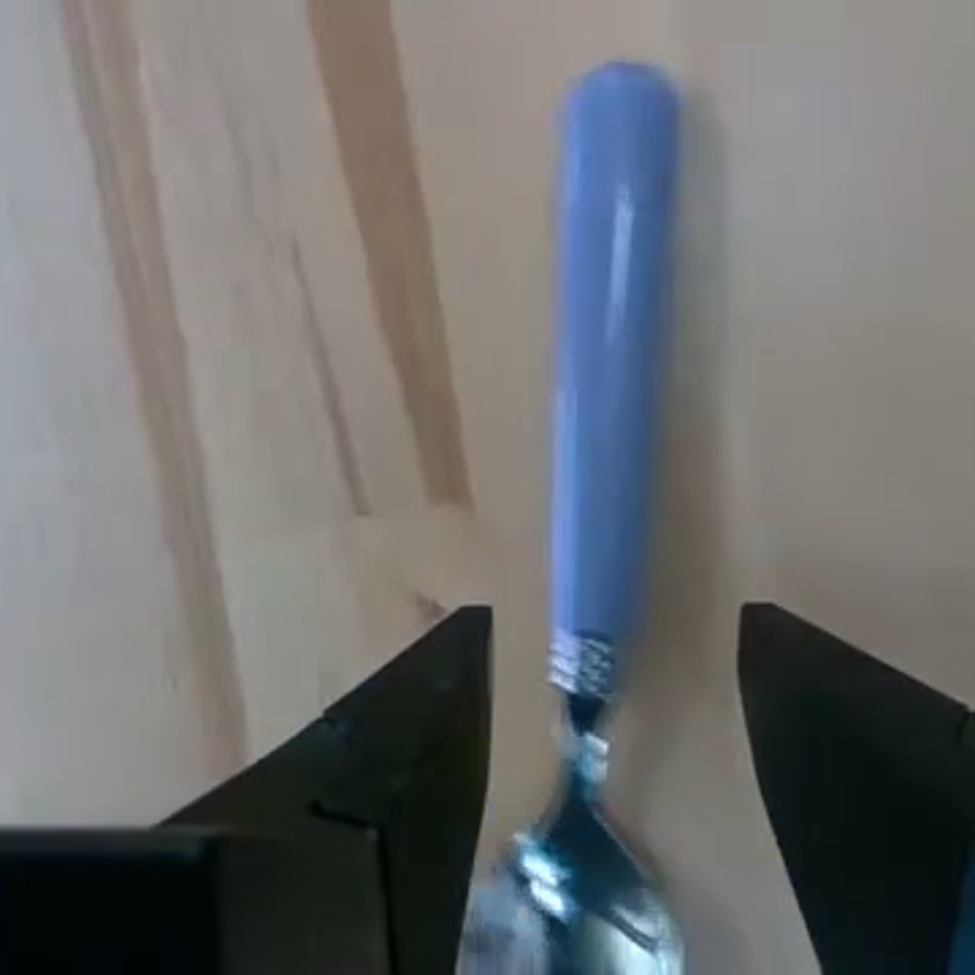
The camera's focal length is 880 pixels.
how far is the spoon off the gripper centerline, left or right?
Left by 0.7 centimeters.
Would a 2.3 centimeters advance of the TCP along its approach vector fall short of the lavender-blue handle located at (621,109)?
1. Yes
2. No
1
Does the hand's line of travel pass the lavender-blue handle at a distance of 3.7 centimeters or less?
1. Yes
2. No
2
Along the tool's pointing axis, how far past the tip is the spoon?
0.7 centimeters.
